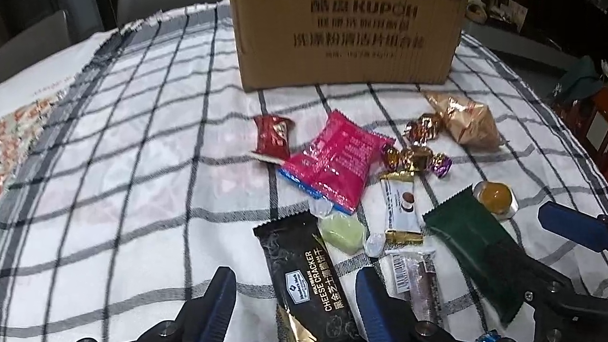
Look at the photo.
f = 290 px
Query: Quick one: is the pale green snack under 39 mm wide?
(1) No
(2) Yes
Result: 2
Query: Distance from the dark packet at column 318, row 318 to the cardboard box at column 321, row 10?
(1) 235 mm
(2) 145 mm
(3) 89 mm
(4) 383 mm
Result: 1
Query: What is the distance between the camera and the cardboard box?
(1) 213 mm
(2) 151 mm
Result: 1
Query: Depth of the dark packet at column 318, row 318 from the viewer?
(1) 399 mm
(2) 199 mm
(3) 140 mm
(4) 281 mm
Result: 3
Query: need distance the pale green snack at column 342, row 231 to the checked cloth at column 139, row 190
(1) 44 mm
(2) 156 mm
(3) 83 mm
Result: 2
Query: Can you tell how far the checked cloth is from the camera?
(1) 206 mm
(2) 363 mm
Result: 1
